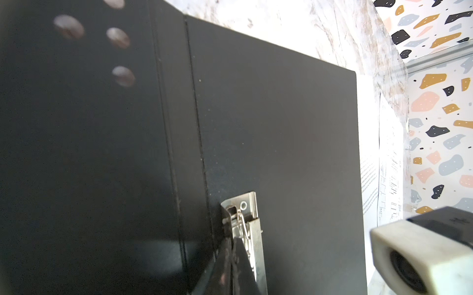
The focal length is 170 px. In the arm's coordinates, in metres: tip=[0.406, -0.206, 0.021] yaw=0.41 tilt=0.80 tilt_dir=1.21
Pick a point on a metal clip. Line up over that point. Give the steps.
Metal clip: at (240, 220)
Going straight down, the gripper lands at: (224, 245)
Offset right in the picture: about 0.010 m
Offset up in the picture: about 0.013 m
Picture right, in the arm's axes = (cos(yaw), sin(yaw)) = (cos(0.41), sin(0.41)) = (0.917, 0.399)
Picture up, in the arm's axes = (-sin(yaw), cos(yaw)) = (-0.399, 0.917)
Move = offset right * picture right + offset up * picture up = 0.010 * (0.917, 0.399) + 0.013 * (-0.399, 0.917) = (0.004, 0.016) m
Target = tip + move = (0.406, -0.206) + (0.004, 0.016) = (0.410, -0.190) m
Length of the move = sqrt(0.004^2 + 0.016^2) = 0.016 m
Lined up already (within 0.02 m)? 0.016 < 0.02, so yes
